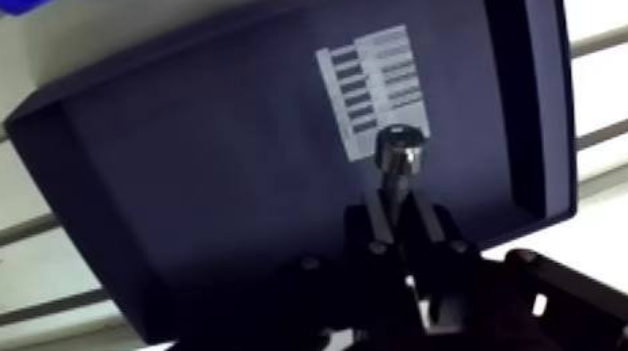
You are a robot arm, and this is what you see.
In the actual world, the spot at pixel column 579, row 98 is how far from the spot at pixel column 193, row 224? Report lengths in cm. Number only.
18.7

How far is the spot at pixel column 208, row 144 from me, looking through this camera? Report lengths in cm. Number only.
20.7

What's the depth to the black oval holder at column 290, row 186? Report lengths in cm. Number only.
Black oval holder not visible

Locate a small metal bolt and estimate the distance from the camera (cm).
column 399, row 151, 16.2 cm

